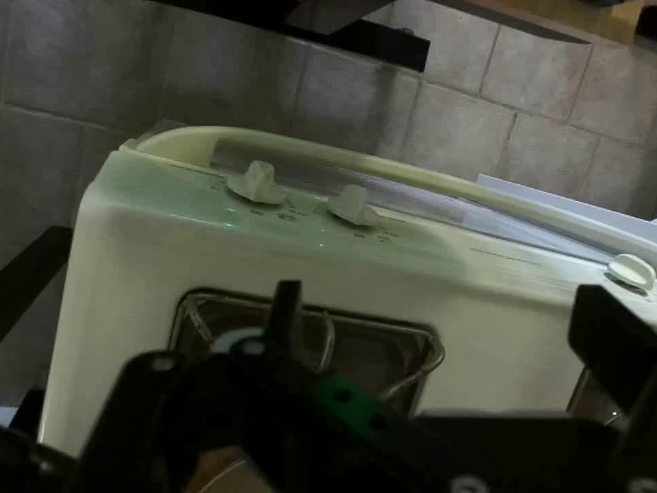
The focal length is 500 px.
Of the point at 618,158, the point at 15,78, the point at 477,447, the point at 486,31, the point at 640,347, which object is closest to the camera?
the point at 477,447

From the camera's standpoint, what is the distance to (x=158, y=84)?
733mm

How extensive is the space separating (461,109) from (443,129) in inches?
1.75

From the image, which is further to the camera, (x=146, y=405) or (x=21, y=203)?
(x=21, y=203)

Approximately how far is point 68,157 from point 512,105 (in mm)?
711

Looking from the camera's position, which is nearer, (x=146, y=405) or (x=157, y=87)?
(x=146, y=405)

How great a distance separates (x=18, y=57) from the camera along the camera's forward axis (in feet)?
2.261

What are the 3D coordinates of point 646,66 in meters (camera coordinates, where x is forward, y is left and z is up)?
(0.894, -0.573, 0.324)

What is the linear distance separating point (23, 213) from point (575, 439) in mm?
815

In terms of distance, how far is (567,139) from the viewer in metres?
0.896

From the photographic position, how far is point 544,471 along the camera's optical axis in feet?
0.267

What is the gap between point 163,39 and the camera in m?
0.719

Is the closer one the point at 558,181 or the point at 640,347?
the point at 640,347

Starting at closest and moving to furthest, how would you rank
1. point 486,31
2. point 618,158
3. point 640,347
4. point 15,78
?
point 640,347 < point 15,78 < point 486,31 < point 618,158

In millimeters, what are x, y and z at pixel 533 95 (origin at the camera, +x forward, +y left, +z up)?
(860, -354, 261)

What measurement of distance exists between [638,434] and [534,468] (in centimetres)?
1.7

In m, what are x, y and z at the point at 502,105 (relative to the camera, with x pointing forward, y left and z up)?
(0.853, -0.298, 0.241)

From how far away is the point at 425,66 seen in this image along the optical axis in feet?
2.646

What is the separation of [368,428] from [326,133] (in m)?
0.748

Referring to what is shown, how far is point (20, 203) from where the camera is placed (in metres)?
0.734

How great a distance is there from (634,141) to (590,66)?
6.83 inches

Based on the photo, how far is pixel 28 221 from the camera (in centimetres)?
74.3

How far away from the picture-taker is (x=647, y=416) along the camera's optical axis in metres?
0.085
